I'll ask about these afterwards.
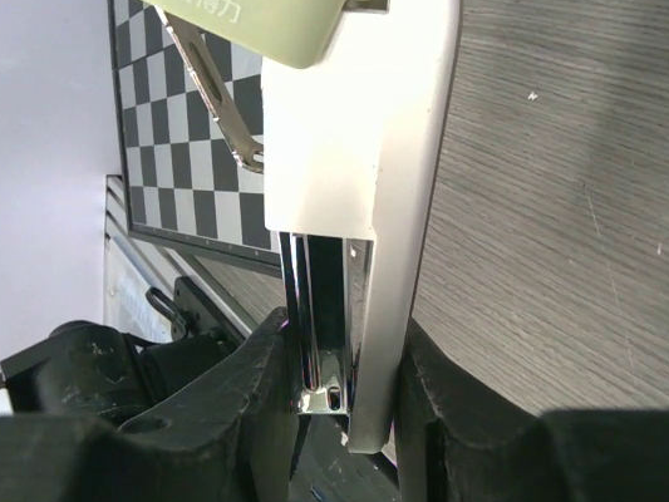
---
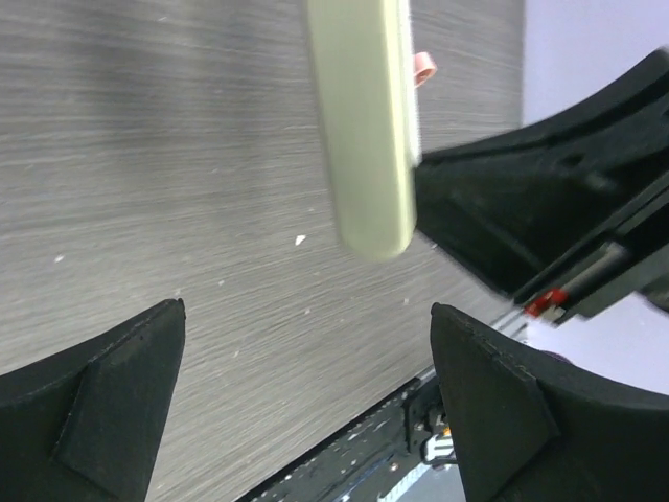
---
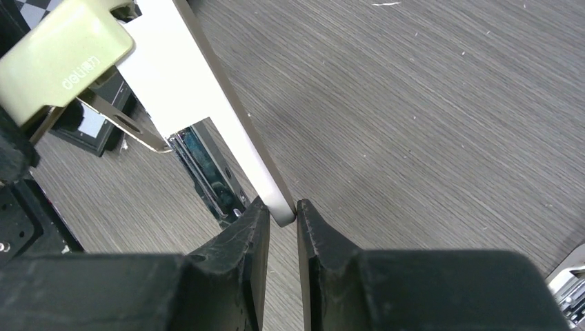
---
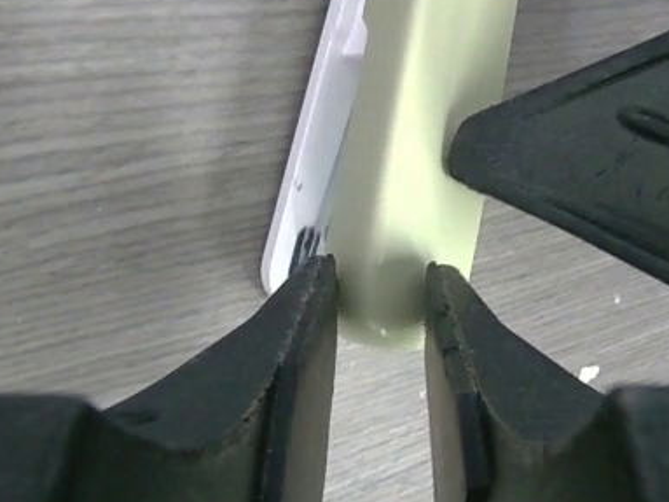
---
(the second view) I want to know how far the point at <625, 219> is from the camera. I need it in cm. In camera coordinates, the point at <625, 219> has a depth of 16.0 cm.
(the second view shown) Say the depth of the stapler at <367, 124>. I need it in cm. The camera sees the stapler at <367, 124> at a depth of 14.6 cm.
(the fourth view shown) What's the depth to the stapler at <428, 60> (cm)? The z-distance from the camera to the stapler at <428, 60> is 14.9 cm.
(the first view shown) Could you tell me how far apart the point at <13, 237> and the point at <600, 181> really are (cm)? Measured in 3D, the distance from the point at <13, 237> to the point at <600, 181> is 59.9 cm.
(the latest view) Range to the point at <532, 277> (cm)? The point at <532, 277> lies at roughly 22.5 cm from the camera.
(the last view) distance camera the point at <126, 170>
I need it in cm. The depth of the point at <126, 170> is 16.8 cm.
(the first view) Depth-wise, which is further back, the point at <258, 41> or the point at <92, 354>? When the point at <258, 41> and the point at <92, 354> are compared by camera distance, the farther is the point at <92, 354>.
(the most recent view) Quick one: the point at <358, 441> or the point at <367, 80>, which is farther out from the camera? From the camera's viewpoint, the farther of the point at <367, 80> and the point at <358, 441> is the point at <358, 441>.
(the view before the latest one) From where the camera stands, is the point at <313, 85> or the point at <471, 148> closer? When the point at <313, 85> and the point at <471, 148> are compared by distance to the camera, the closer is the point at <471, 148>.
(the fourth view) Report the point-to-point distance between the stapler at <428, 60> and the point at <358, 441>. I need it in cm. The actual distance between the stapler at <428, 60> and the point at <358, 441> is close to 10.7 cm.
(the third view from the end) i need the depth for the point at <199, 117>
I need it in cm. Measured from the camera, the point at <199, 117> is 29.3 cm away.
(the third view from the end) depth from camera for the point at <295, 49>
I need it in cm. Measured from the camera, the point at <295, 49> is 35.2 cm away.
